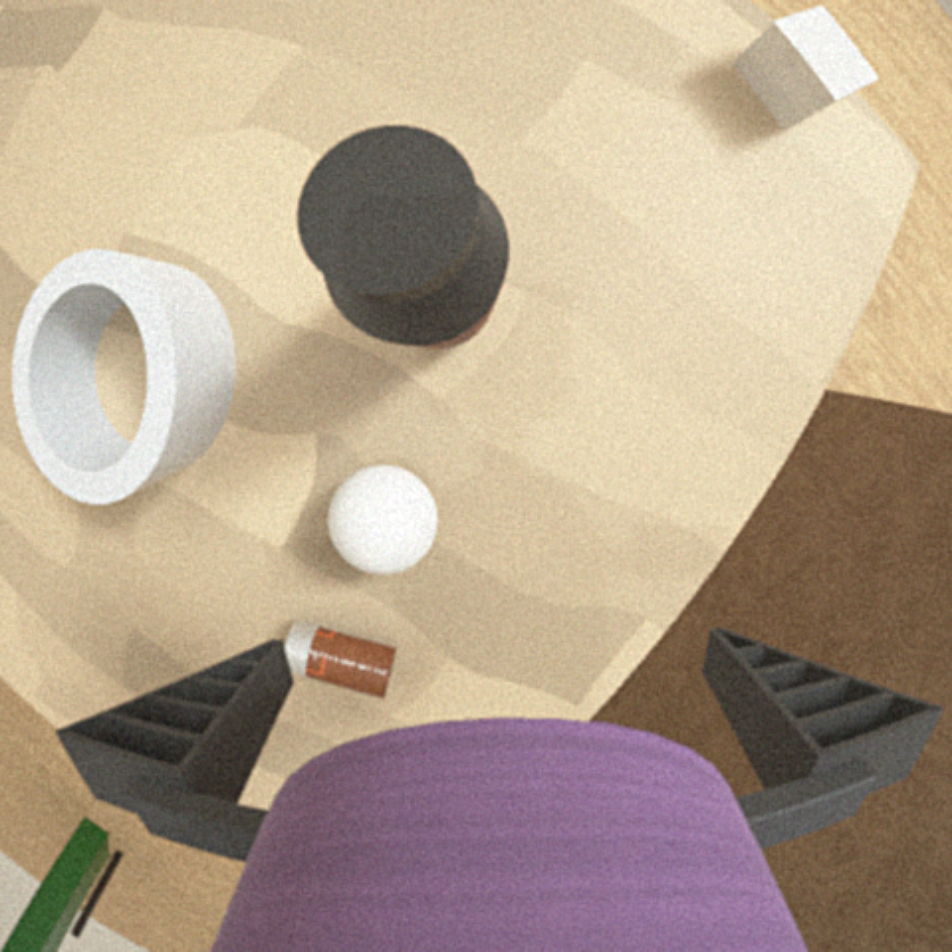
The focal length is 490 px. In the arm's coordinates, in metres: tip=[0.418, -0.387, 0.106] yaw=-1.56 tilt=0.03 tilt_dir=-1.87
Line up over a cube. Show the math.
Cube: pixel (802, 66)
Where the gripper would land: (486, 521)
Gap right in the image ≈ 0.141 m
Gap up in the image ≈ 0.208 m
Image right, in the arm's axes = (cos(yaw), sin(yaw)) = (cos(-1.56), sin(-1.56)) = (0.011, -1.000)
Image up, in the arm's axes = (-sin(yaw), cos(yaw)) = (1.000, 0.011)
Move = gap right × image right + gap up × image up = 0.141 × (0.011, -1.000) + 0.208 × (1.000, 0.011) = (0.210, -0.139) m
New position = tip + move = (0.418, -0.387) + (0.210, -0.139) = (0.628, -0.526) m
Distance to move = √(0.210² + (-0.139)²) = 0.252 m
Lined up before the move (within 0.02 m)? 0.252 ≥ 0.02, so no
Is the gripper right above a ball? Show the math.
Ball: pixel (383, 520)
Where the gripper would land: (486, 521)
Gap right in the image ≈ -0.036 m
Gap up in the image ≈ 0.016 m
Image right, in the arm's axes = (cos(yaw), sin(yaw)) = (cos(-1.56), sin(-1.56)) = (0.011, -1.000)
Image up, in the arm's axes = (-sin(yaw), cos(yaw)) = (1.000, 0.011)
Move = gap right × image right + gap up × image up = -0.036 × (0.011, -1.000) + 0.016 × (1.000, 0.011) = (0.016, 0.036) m
New position = tip + move = (0.418, -0.387) + (0.016, 0.036) = (0.434, -0.351) m
Distance to move = √(0.016² + 0.036²) = 0.039 m
Lined up (within 0.02 m)? 0.039 ≥ 0.02, so no
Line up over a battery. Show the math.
Battery: pixel (340, 659)
Where the gripper would land: (486, 521)
Gap right in the image ≈ -0.068 m
Gap up in the image ≈ -0.055 m
Image right, in the arm's axes = (cos(yaw), sin(yaw)) = (cos(-1.56), sin(-1.56)) = (0.011, -1.000)
Image up, in the arm's axes = (-sin(yaw), cos(yaw)) = (1.000, 0.011)
Move = gap right × image right + gap up × image up = -0.068 × (0.011, -1.000) + (-0.055) × (1.000, 0.011) = (-0.056, 0.067) m
New position = tip + move = (0.418, -0.387) + (-0.056, 0.067) = (0.362, -0.320) m
Distance to move = √((-0.056)² + 0.067²) = 0.087 m
Lined up before the move (within 0.02 m)? 0.087 ≥ 0.02, so no
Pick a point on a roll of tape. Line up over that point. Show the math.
Roll of tape: pixel (68, 373)
Where the gripper would land: (486, 521)
Gap right in the image ≈ -0.197 m
Gap up in the image ≈ 0.083 m
Image right, in the arm's axes = (cos(yaw), sin(yaw)) = (cos(-1.56), sin(-1.56)) = (0.011, -1.000)
Image up, in the arm's axes = (-sin(yaw), cos(yaw)) = (1.000, 0.011)
Move = gap right × image right + gap up × image up = -0.197 × (0.011, -1.000) + 0.083 × (1.000, 0.011) = (0.081, 0.198) m
New position = tip + move = (0.418, -0.387) + (0.081, 0.198) = (0.499, -0.189) m
Distance to move = √(0.081² + 0.198²) = 0.214 m
Lined up before the move (within 0.02 m)? 0.214 ≥ 0.02, so no
